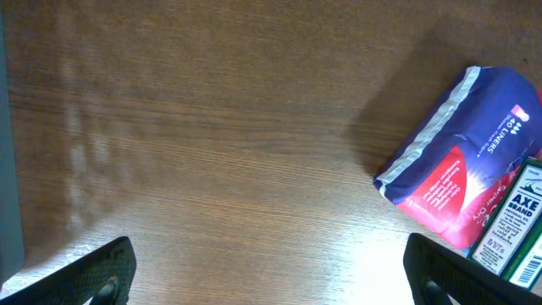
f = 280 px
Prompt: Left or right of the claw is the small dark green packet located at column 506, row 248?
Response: Horizontally, the small dark green packet located at column 506, row 248 is offset from the gripper to the right.

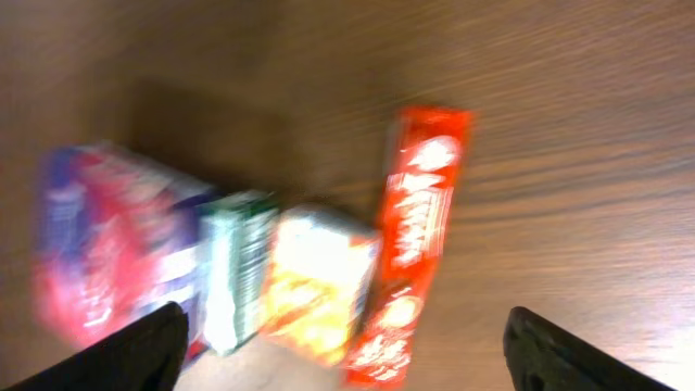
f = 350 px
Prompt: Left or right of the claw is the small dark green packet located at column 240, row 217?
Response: Horizontally, the small dark green packet located at column 240, row 217 is offset from the gripper to the left.

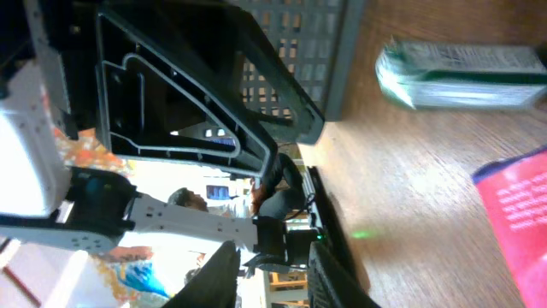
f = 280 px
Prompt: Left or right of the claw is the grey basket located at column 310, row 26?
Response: Horizontally, the grey basket located at column 310, row 26 is offset from the gripper to the right.

